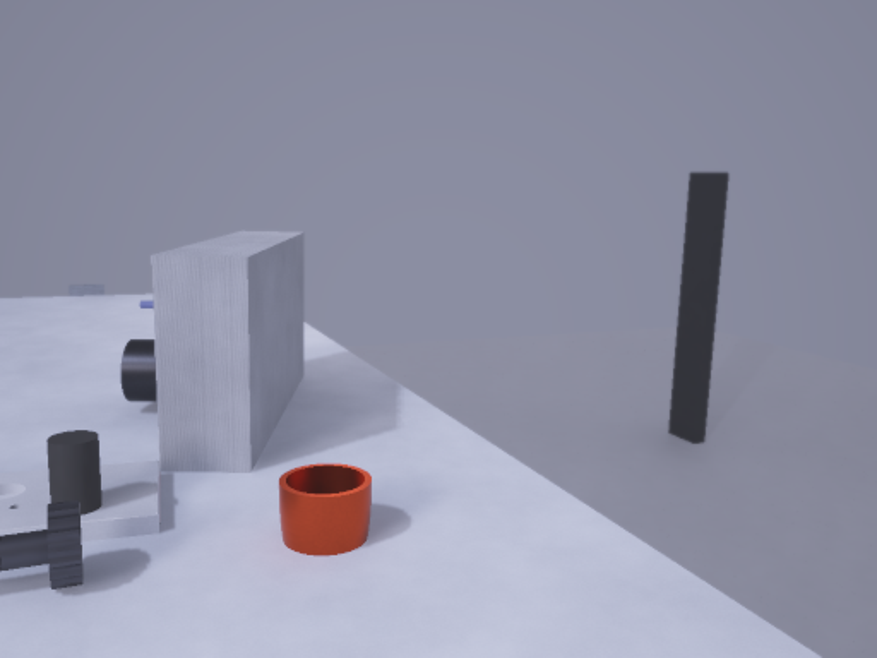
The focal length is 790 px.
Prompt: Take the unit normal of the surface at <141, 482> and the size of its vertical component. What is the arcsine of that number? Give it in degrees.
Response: ~90 deg

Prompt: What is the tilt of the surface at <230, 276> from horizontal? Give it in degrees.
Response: ~90 deg

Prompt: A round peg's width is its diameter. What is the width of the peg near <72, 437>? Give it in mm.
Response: ~19 mm

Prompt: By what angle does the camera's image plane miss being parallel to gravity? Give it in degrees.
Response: ~10 deg

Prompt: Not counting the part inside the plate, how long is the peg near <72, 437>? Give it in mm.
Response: ~29 mm

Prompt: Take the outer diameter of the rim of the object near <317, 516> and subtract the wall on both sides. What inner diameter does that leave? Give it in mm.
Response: ~31 mm

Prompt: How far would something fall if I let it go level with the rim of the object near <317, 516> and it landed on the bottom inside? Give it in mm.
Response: ~21 mm

